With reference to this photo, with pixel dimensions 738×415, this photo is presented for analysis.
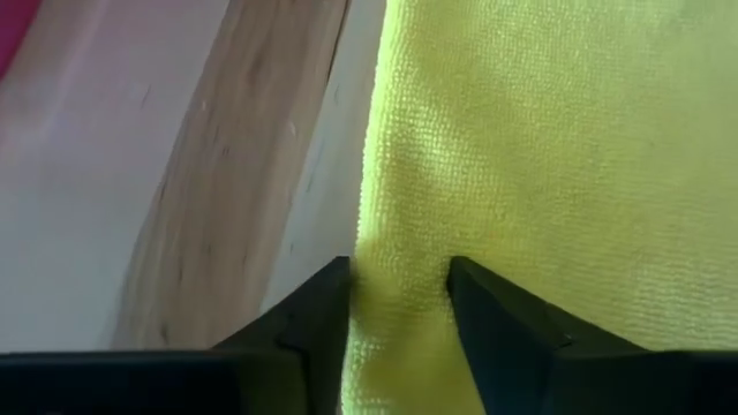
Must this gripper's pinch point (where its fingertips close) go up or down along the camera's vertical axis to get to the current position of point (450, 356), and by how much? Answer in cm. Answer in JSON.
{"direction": "down", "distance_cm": 1.9}

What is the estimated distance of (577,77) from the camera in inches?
4.71

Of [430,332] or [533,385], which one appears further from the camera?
[430,332]

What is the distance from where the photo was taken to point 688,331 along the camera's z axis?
10.1 cm

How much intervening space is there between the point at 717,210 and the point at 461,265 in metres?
0.083

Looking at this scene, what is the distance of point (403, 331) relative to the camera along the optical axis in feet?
0.314

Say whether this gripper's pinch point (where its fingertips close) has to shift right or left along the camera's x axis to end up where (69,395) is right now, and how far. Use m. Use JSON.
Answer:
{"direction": "left", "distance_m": 0.039}

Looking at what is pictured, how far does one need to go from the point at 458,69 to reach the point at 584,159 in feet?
0.155

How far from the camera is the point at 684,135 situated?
119mm

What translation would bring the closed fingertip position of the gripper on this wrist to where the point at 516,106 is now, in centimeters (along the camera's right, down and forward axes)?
(3.4, -5.1, 0.5)

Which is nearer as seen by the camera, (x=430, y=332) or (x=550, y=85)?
(x=430, y=332)

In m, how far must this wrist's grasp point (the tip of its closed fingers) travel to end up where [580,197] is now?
0.057

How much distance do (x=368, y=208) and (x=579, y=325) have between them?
56mm

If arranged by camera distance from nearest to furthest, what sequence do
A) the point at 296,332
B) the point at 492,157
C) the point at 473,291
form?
the point at 296,332 → the point at 473,291 → the point at 492,157

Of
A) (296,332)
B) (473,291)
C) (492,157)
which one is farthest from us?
(492,157)

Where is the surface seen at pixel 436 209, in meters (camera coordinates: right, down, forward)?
(0.018, 0.000, 0.103)

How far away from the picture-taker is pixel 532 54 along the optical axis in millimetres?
120

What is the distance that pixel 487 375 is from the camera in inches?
3.21

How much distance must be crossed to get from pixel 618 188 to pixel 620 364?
85 mm

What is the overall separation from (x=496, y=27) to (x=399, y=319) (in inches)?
3.85

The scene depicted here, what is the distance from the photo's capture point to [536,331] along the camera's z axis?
0.209 ft

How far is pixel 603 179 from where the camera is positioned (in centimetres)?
11.2

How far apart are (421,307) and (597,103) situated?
0.087 metres

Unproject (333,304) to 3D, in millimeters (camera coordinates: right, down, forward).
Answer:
(-8, 20, 78)

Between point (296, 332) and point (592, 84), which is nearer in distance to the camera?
point (296, 332)

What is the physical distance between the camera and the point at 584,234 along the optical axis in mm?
107

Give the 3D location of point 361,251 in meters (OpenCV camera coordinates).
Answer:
(-0.003, 0.011, 0.098)
